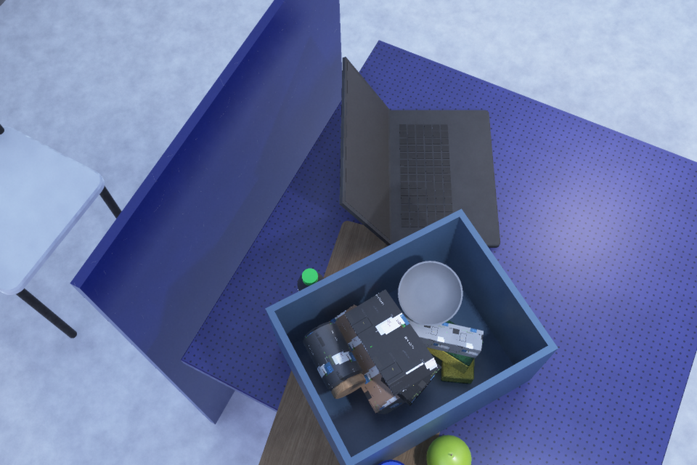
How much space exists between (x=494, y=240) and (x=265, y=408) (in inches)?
44.11

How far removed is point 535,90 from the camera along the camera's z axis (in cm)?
280.3

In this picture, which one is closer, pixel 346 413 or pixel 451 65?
pixel 346 413

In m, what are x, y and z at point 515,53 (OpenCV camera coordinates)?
(0.682, -0.733, 2.885)

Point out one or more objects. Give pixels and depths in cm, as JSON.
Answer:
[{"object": "jar", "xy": [334, 360], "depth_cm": 126.1}, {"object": "bowl", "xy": [430, 293], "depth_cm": 130.2}]

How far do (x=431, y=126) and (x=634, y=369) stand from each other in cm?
67.5

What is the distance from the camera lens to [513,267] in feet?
4.859

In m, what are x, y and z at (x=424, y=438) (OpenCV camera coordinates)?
(0.139, 0.378, 1.294)

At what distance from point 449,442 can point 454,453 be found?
0.066 ft

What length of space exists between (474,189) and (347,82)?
14.36 inches

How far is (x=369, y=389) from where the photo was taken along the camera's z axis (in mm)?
1299

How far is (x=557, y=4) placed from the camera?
2993 mm

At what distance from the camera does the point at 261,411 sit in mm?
2275

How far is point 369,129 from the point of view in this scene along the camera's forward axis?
1508 mm

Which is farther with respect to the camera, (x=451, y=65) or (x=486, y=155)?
(x=451, y=65)

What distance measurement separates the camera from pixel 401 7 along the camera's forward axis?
9.842 ft

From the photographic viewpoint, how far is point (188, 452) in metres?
2.223
